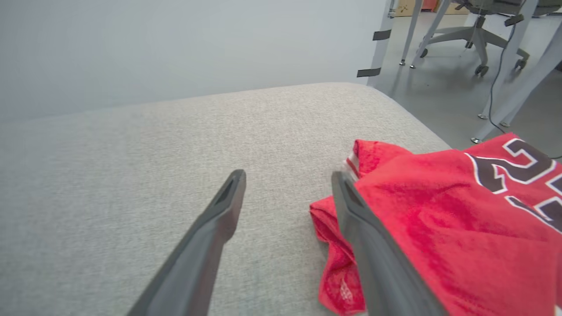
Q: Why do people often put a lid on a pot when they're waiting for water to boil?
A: A lid traps the heat, so the water boils sooner.
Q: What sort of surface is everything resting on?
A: A flat, grey fabric-like surface
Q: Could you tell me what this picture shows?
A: Two dark gripper fingers reach over a grey surface toward a crumpled red piece of fabric with dark and white markings, with the base of a wheeled chair in the background.
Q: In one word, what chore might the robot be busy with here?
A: Folding
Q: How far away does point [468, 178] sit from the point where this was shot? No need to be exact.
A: 0.16 metres
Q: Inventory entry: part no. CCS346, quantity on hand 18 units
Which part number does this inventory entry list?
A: The part number listed is CCS346.
